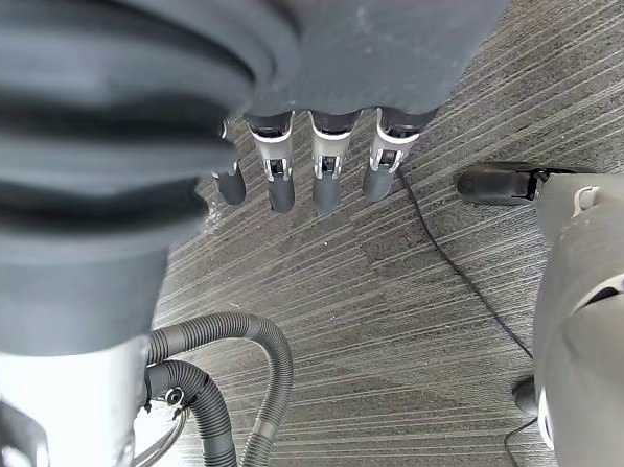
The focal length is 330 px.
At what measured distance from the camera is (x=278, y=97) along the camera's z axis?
0.090m

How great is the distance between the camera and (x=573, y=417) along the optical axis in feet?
0.476

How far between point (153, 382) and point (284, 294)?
18.30 inches

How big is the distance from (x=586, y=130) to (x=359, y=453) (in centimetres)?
82.4

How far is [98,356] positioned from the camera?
2.51 inches

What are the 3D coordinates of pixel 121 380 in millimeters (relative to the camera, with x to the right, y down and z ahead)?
(-44, 34, 73)

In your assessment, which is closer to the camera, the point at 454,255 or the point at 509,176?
the point at 509,176

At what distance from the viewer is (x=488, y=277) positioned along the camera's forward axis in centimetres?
60.2

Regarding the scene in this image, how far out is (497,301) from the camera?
603 mm

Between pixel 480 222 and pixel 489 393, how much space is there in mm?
339

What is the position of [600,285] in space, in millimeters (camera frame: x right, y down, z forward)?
(145, 27, 171)

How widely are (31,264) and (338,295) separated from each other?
72.0cm

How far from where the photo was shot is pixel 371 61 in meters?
0.080

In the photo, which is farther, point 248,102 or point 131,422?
point 131,422

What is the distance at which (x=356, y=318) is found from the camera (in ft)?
2.417

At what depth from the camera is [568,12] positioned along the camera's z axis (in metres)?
0.493
